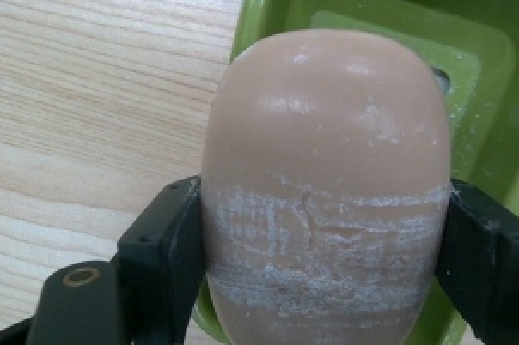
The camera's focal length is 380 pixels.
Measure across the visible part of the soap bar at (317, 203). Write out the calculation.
Physical span ≈ 5.2 cm
Edge pixels: (203, 203), (445, 203)
Span in the image = 445 − 203 = 242 px
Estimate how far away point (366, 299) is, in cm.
7.7
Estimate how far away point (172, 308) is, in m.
0.07
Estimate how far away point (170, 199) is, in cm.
8.2
